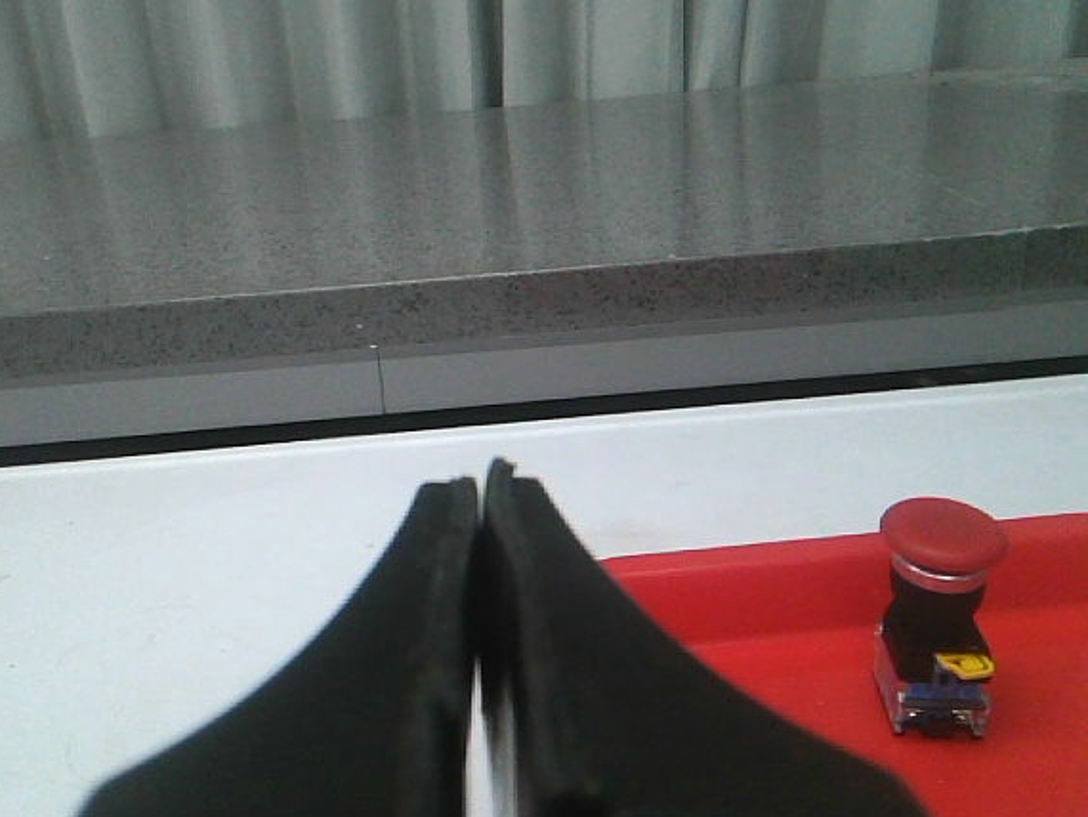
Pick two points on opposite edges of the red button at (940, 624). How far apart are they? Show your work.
True size ≈ 8.0 cm
Edges: (936, 728), (945, 499)
Size in pixels = √((945 − 936)² + (728 − 499)²) = 229 px
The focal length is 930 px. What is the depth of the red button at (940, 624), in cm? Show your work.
Distance from the camera = focal length × true size ÷ size in pixels = 930 × 8.0 ÷ 229 = 32.5 cm
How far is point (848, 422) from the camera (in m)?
0.544
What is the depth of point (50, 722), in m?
0.376
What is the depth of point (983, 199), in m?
0.597
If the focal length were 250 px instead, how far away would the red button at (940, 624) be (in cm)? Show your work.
Distance from the camera = focal length × true size ÷ size in pixels = 250 × 8.0 ÷ 229 = 8.7 cm
